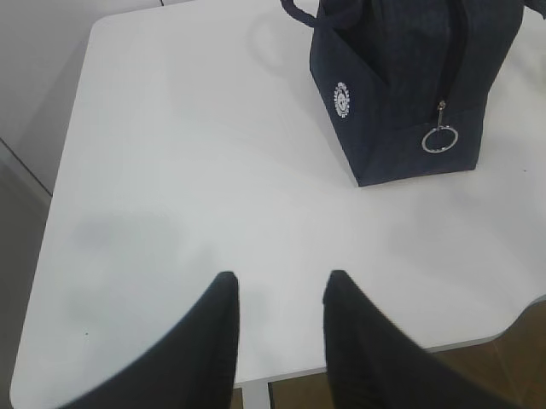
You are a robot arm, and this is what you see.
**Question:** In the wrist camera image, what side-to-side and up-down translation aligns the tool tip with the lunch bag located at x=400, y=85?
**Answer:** The lateral and vertical move bringing the gripper in line with the lunch bag located at x=400, y=85 is 96 millimeters right and 34 millimeters up.

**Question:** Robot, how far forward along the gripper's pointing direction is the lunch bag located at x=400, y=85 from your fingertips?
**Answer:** The gripper's remaining advance to be level with the lunch bag located at x=400, y=85 is 240 millimeters.

